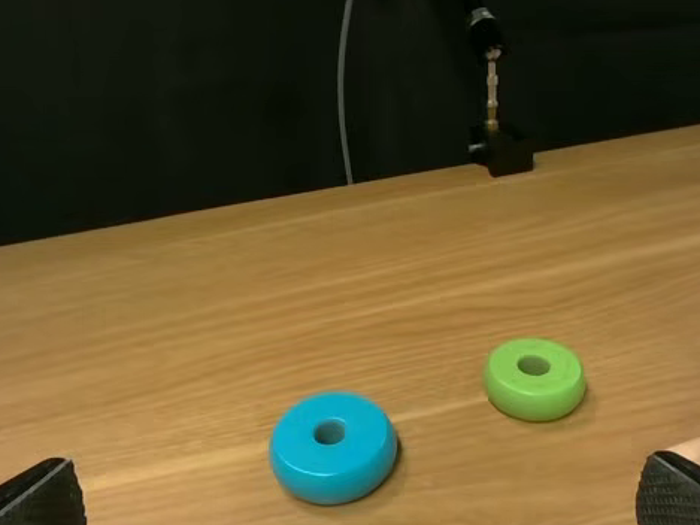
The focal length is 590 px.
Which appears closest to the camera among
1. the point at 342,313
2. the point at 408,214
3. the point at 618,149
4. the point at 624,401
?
the point at 624,401

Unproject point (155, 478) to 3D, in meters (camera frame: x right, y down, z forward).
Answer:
(-0.099, 0.110, 0.294)

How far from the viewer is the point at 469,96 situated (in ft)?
2.272

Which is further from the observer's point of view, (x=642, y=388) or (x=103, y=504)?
(x=642, y=388)

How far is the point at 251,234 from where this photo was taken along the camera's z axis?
540mm

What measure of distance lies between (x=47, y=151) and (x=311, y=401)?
49.9cm

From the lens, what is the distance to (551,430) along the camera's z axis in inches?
11.56

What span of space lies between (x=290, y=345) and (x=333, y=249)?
13.2cm

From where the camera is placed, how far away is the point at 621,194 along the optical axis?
0.528m

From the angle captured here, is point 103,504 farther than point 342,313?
No

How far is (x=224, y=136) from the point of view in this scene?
668 millimetres

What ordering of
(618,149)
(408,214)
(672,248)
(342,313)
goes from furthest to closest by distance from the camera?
(618,149)
(408,214)
(672,248)
(342,313)

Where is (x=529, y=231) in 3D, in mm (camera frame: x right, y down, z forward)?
(149, -25, 486)

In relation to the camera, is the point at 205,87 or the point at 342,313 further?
the point at 205,87

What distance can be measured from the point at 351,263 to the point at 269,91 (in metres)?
0.280

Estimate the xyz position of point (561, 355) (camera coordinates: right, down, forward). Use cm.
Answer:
(11.4, 5.1, 31.4)

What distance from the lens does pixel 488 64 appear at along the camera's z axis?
59.4 centimetres

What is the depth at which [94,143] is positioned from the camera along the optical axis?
2.117 feet

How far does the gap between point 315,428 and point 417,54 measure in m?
0.499

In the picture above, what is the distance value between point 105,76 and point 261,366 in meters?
0.414

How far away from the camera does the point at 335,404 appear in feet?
0.984

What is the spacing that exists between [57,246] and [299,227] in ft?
0.784

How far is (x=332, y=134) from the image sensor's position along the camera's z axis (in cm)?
68.8
